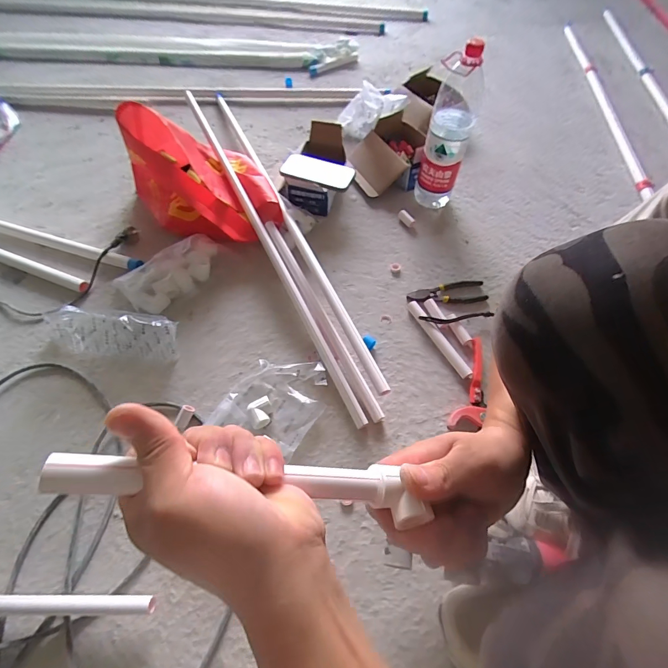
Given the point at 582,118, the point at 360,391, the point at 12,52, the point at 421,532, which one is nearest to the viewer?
the point at 421,532

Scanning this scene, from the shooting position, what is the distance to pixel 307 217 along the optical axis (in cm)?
81.5

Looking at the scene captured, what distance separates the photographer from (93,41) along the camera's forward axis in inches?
46.20

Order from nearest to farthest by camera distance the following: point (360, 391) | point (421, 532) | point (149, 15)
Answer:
point (421, 532)
point (360, 391)
point (149, 15)

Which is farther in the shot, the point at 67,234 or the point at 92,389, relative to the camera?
the point at 67,234

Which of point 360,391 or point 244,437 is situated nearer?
point 244,437

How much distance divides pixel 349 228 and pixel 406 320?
0.921ft

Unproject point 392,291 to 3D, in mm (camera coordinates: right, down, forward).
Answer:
(123, -89, 765)

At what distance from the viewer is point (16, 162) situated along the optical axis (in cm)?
100.4

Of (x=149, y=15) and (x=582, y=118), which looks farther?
(x=149, y=15)

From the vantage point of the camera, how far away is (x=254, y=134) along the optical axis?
3.516 feet

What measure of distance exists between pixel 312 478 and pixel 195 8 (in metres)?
1.848

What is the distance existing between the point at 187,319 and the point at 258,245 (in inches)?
8.40

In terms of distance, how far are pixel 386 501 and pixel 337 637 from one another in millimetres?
90

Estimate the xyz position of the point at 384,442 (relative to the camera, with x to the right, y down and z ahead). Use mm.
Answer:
(82, 176, 599)

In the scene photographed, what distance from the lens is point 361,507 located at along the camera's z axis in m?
0.548

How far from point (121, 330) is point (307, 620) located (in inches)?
23.16

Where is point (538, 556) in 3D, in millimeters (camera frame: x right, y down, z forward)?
(243, 264, 437)

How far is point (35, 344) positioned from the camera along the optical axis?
69.2 centimetres

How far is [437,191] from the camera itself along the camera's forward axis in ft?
2.776

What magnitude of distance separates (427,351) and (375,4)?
162.5 cm

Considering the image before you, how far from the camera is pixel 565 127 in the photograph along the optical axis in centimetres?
107.1

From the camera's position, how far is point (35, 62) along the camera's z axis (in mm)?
1196
